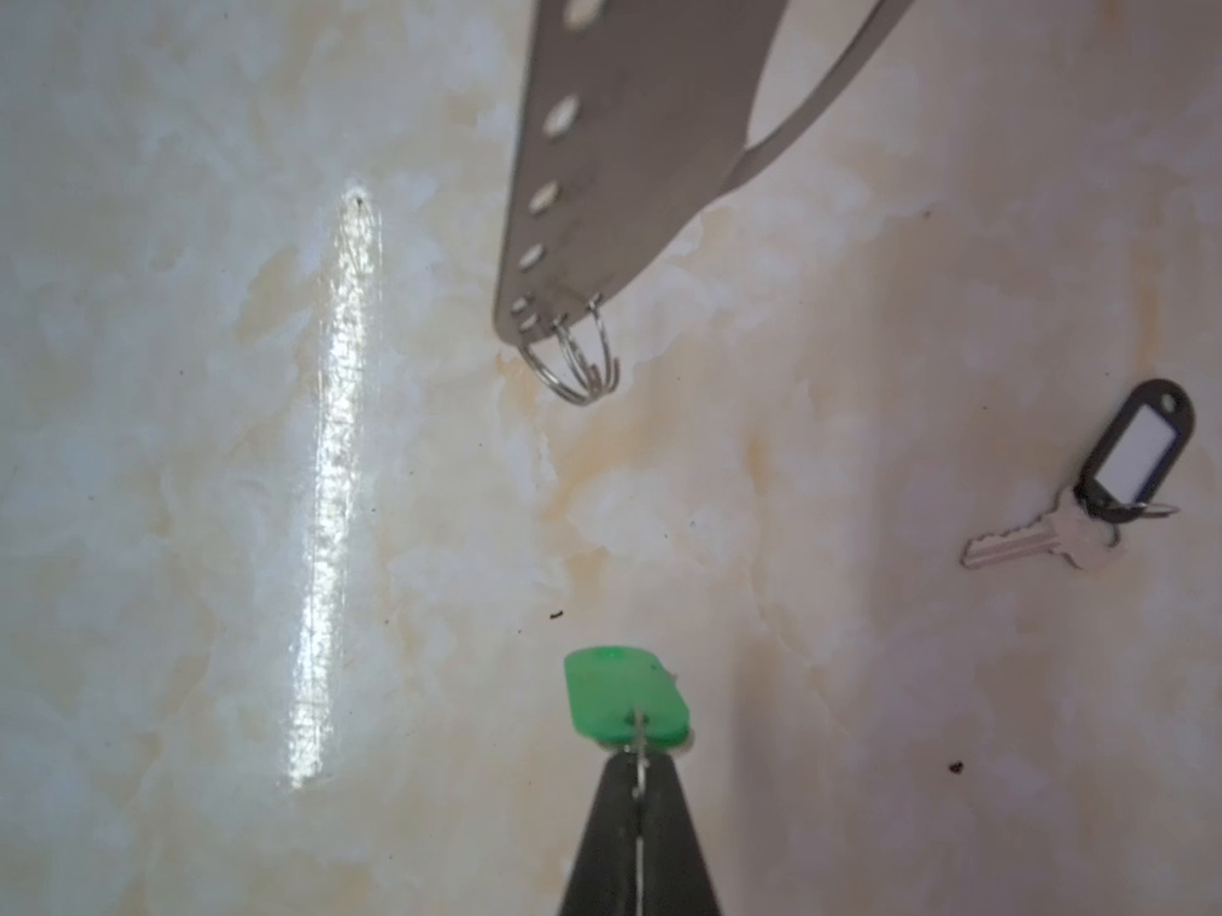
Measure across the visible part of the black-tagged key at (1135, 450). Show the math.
True span ≈ 4.5 cm
Endpoints: (1117, 523), (1153, 379)
Apparent span = √((1153 - 1117)² + (523 - 379)²) = 148 px
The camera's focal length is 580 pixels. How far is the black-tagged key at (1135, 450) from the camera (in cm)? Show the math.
Distance from the camera = focal length × true span / apparent span = 580 × 4.5 / 148 = 17.6 cm
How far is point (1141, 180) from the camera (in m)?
0.184
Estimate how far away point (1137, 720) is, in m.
0.178
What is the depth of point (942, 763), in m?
0.173
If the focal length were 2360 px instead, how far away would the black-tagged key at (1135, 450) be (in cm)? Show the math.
Distance from the camera = focal length × true span / apparent span = 2360 × 4.5 / 148 = 71.8 cm
